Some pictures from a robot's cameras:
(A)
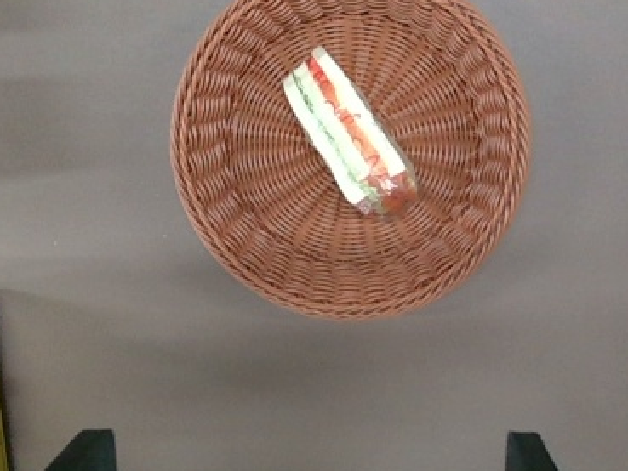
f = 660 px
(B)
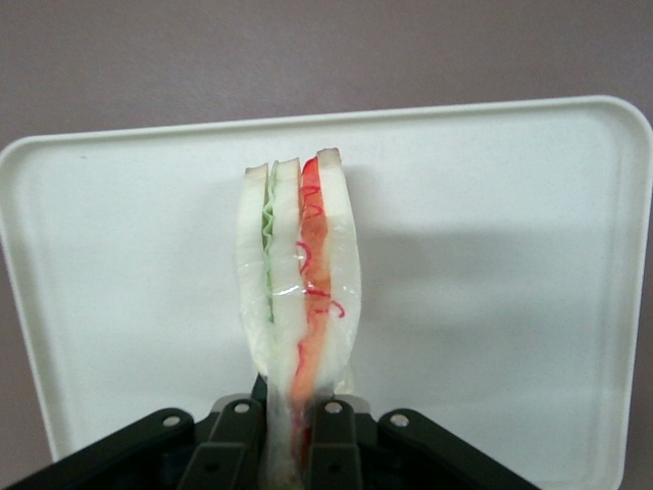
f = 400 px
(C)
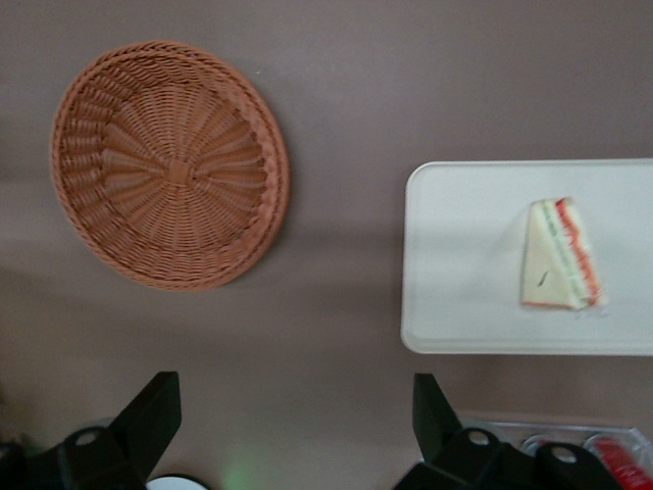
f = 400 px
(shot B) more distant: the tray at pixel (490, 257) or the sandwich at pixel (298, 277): tray
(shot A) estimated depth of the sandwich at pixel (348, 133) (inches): 19
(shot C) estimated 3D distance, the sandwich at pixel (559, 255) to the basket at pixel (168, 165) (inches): 21
